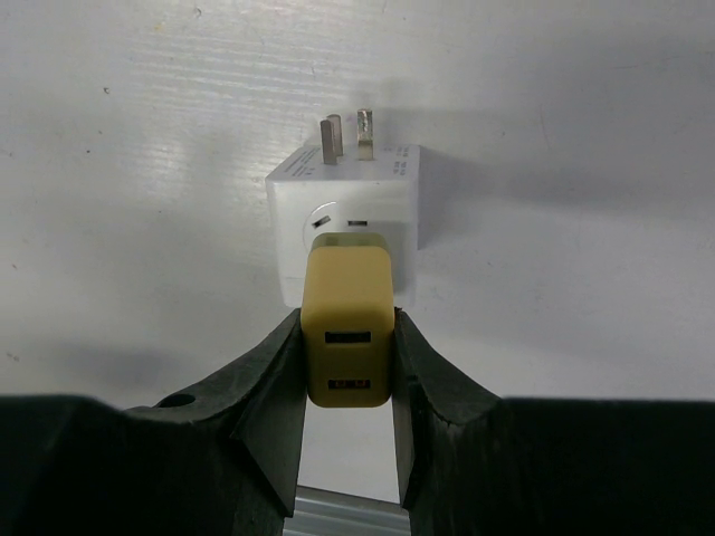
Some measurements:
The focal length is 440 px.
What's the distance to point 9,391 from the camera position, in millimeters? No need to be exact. around 334 millimetres
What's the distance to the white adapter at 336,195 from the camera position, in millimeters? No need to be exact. around 164 millimetres
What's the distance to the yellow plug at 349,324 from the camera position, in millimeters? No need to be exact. around 124 millimetres
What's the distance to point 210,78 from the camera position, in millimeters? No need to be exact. around 207 millimetres
